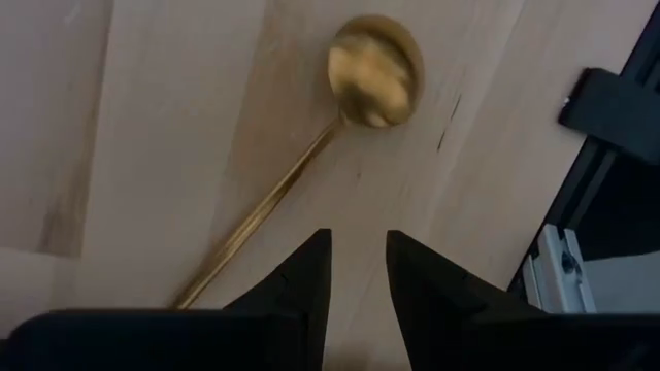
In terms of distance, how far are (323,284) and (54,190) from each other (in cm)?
11.5

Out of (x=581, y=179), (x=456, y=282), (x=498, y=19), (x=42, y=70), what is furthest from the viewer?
(x=581, y=179)

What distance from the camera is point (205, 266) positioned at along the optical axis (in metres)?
0.146

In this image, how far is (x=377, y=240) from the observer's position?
16.1cm

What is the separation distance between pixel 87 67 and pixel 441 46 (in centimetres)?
13.4

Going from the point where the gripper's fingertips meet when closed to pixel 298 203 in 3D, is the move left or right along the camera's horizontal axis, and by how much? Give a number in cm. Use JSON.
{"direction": "left", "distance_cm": 2.5}

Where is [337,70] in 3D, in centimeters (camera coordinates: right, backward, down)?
(0.2, -12.5, -4.5)

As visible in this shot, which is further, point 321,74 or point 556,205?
point 556,205

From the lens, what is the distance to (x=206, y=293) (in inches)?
5.94

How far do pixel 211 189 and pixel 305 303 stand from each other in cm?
9.1

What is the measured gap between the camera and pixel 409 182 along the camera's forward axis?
15.5 centimetres

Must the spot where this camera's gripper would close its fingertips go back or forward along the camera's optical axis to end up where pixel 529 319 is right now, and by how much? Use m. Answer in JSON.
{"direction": "back", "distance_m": 0.067}

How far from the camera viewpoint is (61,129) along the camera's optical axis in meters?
0.120

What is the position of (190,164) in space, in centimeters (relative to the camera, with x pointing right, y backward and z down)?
(-5.7, -13.3, -1.0)

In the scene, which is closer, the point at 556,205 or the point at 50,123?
the point at 50,123

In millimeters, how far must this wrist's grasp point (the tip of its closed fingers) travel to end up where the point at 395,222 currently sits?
54

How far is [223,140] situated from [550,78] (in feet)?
0.487

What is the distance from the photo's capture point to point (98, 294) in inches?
5.30

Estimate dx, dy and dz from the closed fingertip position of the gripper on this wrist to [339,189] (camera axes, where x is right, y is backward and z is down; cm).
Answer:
(-0.7, -3.9, -1.9)

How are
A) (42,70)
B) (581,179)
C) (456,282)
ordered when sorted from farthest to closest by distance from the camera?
(581,179) → (42,70) → (456,282)

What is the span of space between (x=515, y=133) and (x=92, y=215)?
18.7 cm

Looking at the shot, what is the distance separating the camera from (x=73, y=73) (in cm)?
11.5

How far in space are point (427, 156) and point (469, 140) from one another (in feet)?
0.071

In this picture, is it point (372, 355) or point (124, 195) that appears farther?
point (372, 355)

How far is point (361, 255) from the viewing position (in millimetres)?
162

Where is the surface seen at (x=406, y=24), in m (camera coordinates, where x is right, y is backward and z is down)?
(0.030, -0.132, -0.065)

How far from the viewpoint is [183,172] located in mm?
133
